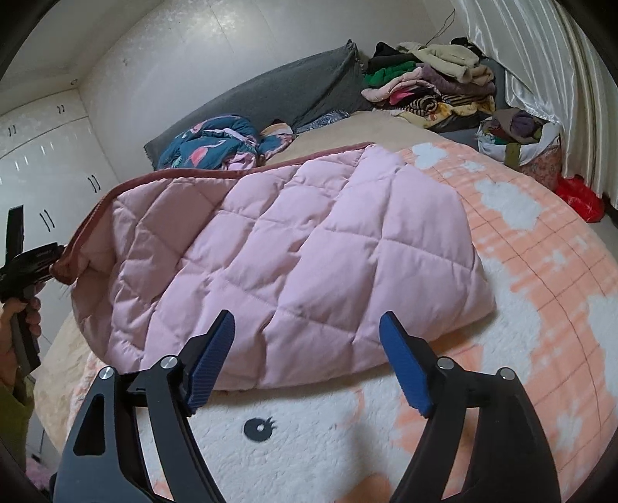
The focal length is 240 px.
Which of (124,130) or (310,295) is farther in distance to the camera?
(124,130)

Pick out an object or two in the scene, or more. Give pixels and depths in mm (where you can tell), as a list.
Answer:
- full laundry bag (518, 136)
- jacket (309, 248): 191 mm
- red bag (583, 197)

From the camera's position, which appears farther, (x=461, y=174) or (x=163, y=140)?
(x=163, y=140)

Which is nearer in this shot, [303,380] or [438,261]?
[438,261]

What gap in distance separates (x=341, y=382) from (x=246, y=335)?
92 millimetres

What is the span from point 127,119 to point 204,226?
2783 mm

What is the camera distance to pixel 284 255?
0.193 meters

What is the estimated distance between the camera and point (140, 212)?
223mm

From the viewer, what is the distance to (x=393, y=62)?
111.2 centimetres

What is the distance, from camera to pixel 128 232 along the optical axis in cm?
21.9

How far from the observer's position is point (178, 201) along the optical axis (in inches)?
9.63

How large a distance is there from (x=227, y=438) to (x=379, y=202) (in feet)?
0.850

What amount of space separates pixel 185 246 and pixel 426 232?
0.816ft

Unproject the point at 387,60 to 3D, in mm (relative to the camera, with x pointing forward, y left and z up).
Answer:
(1114, -528, 1285)

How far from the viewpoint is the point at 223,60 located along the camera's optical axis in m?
1.520

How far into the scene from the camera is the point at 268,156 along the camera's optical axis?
1.183 m

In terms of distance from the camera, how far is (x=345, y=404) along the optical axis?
6.54 inches

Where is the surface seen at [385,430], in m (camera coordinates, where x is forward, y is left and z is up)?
(0.135, -0.059, -0.133)
